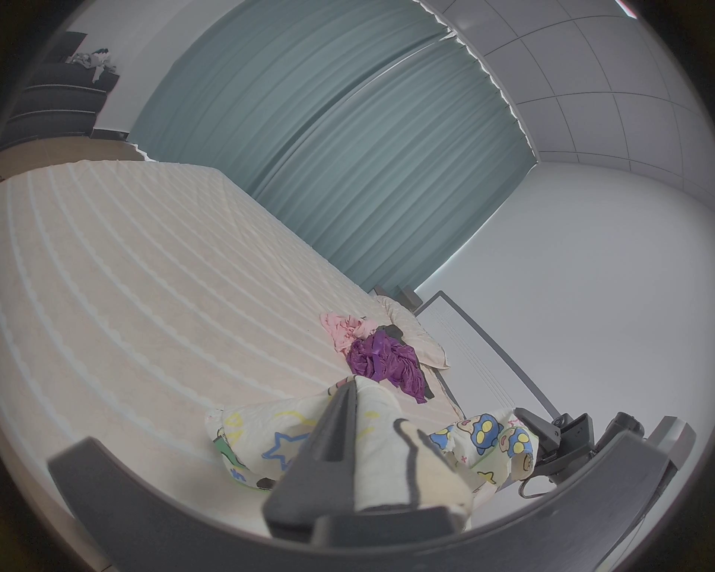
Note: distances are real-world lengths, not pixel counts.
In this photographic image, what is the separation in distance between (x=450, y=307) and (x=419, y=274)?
54.9 cm

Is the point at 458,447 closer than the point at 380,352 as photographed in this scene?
Yes

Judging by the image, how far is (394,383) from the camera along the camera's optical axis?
71.7cm

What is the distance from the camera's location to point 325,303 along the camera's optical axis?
81.5cm

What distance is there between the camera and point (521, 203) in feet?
4.92

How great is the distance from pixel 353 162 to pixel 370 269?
3.146ft

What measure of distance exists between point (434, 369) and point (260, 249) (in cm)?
133.2

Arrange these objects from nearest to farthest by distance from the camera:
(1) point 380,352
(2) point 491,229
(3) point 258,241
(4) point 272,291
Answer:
(4) point 272,291 < (1) point 380,352 < (3) point 258,241 < (2) point 491,229

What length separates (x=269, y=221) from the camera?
1.05m

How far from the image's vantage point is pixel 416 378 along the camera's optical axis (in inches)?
30.82

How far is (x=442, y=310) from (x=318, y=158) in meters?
1.61

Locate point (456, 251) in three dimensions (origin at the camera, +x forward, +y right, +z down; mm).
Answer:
(1891, 1066, -359)

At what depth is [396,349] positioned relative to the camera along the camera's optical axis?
759 mm

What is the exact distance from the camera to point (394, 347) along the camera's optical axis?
0.77 meters

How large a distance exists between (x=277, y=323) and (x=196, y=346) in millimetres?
235

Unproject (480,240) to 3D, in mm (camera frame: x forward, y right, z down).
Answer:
(1701, 1254, -447)

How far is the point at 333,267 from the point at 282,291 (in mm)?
767

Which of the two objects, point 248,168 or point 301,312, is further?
point 248,168

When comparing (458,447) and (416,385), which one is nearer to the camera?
(458,447)

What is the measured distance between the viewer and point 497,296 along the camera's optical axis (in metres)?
1.26

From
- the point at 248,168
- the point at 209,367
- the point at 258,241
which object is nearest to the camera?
the point at 209,367

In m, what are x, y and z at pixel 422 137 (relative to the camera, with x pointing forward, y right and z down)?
(1.349, 0.570, -1.269)

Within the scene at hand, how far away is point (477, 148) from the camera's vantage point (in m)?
1.43
